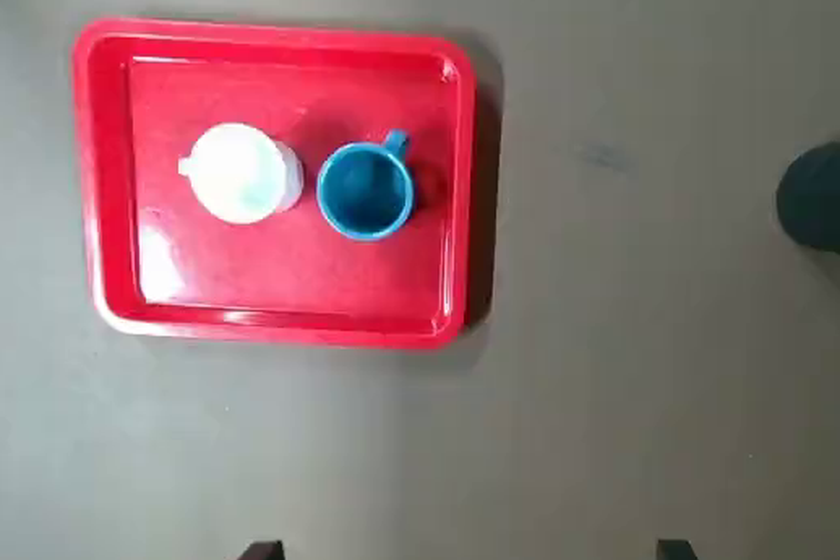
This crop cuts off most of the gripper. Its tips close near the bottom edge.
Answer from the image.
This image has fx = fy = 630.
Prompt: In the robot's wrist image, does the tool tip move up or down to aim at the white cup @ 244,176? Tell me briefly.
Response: Direction: up.

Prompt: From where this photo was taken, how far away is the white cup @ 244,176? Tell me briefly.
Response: Around 509 mm.

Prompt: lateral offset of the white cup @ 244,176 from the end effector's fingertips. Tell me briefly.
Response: Roughly 211 mm to the left for the white cup @ 244,176.

